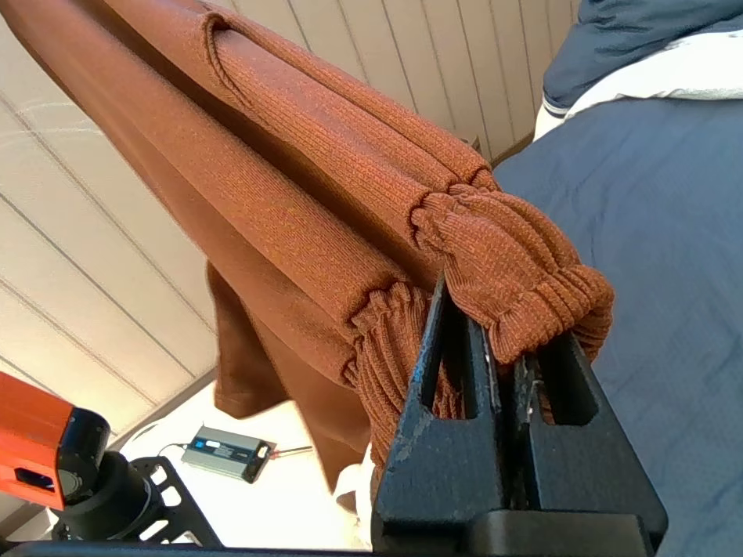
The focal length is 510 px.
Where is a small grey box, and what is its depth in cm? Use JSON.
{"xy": [225, 452], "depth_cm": 131.5}
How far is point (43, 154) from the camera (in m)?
1.01
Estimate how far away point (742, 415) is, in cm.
50.3
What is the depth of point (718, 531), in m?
0.43
